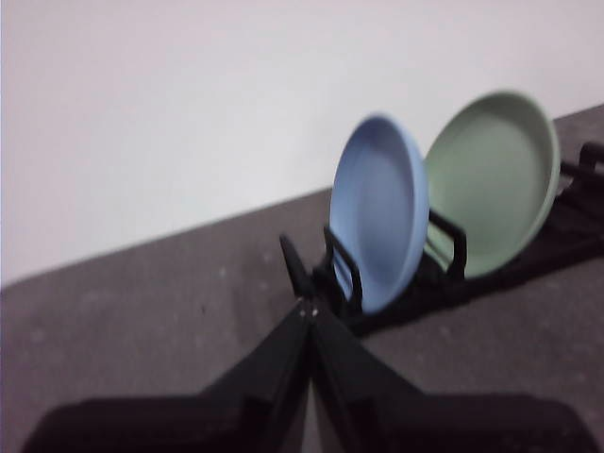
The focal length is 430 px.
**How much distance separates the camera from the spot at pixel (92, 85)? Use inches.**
Roughly 25.1 inches.

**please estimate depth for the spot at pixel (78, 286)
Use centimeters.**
The spot at pixel (78, 286) sits about 63.8 centimeters away.

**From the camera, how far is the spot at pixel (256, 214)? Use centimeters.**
Roughly 74.5 centimeters.

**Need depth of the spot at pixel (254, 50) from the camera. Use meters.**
Around 0.676 meters.

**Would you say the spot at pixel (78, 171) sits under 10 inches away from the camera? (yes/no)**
no

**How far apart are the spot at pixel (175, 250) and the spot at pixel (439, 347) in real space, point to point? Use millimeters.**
Around 450 millimeters.

